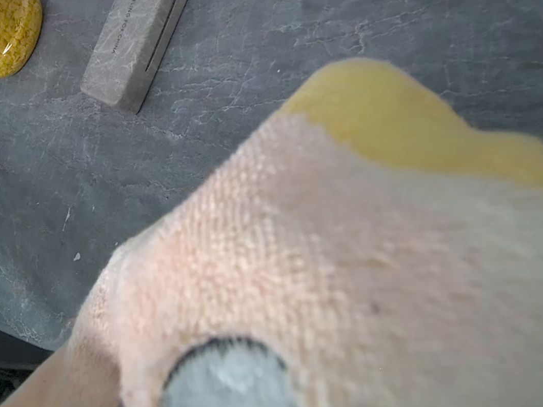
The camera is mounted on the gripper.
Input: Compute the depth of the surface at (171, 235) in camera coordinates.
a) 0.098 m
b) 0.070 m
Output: b)
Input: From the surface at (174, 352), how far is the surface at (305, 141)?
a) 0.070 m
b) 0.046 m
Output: b)
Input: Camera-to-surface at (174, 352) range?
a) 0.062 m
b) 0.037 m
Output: a)
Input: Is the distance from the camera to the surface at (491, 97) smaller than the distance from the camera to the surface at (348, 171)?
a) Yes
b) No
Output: b)
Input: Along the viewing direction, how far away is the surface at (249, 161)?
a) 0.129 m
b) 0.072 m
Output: b)
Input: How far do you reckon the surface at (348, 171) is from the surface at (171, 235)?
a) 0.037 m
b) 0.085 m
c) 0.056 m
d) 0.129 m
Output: a)
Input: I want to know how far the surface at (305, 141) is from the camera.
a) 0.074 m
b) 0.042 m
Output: a)
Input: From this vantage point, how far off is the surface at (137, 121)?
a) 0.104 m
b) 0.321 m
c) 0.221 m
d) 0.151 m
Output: b)
